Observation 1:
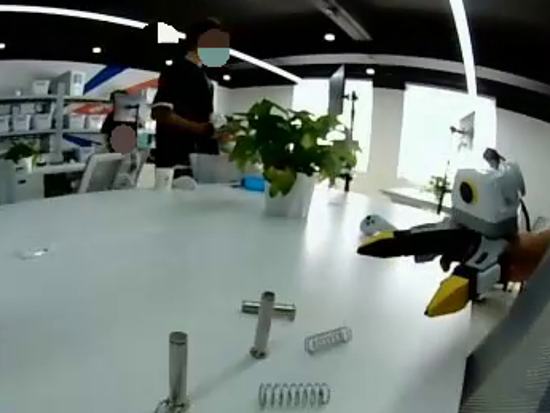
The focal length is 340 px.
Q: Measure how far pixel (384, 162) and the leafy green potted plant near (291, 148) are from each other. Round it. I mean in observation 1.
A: I'd say 16ft.
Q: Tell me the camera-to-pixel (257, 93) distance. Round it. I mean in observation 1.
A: Looks like 22ft.
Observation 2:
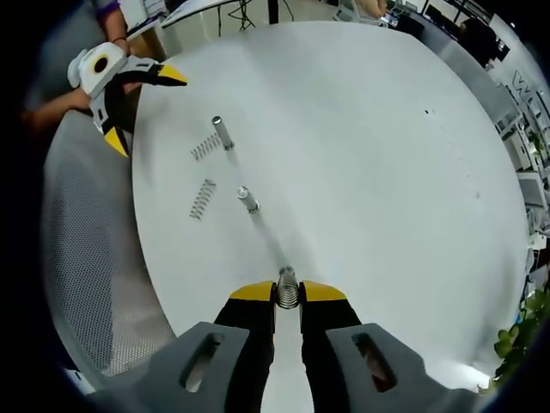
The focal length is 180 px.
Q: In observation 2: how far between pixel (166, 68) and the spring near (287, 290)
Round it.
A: Just about 1ft.
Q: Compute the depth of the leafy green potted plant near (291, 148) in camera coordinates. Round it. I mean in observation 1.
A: Looks like 3ft.
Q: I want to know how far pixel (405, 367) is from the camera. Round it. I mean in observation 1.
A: Depth: 1ft.
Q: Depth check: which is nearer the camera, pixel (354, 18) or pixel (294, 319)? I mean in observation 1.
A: Pixel (294, 319) is closest.
